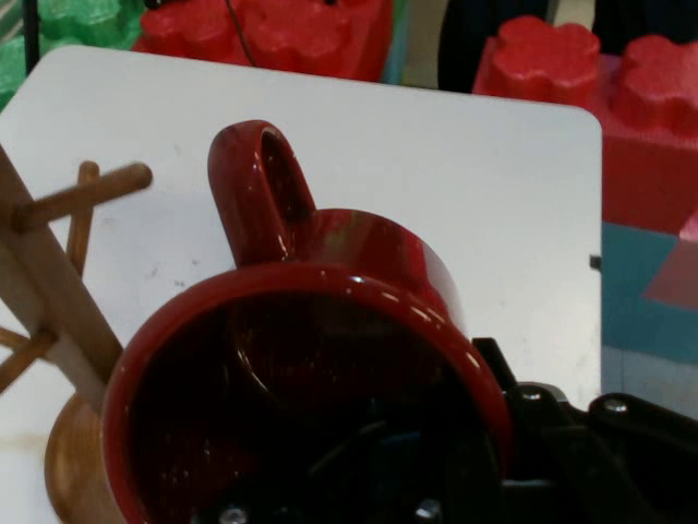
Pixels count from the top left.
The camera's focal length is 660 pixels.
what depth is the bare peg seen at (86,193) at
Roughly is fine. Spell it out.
two hundred twenty-three millimetres
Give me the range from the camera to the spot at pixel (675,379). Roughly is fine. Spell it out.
one thousand one hundred six millimetres
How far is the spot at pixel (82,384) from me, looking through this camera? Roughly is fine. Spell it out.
three hundred twenty-five millimetres
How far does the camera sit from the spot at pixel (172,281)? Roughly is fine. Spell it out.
five hundred sixty-one millimetres
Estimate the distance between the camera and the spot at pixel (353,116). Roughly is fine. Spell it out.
six hundred seventy-five millimetres
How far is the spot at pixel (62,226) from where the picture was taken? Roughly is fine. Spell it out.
five hundred ninety-nine millimetres
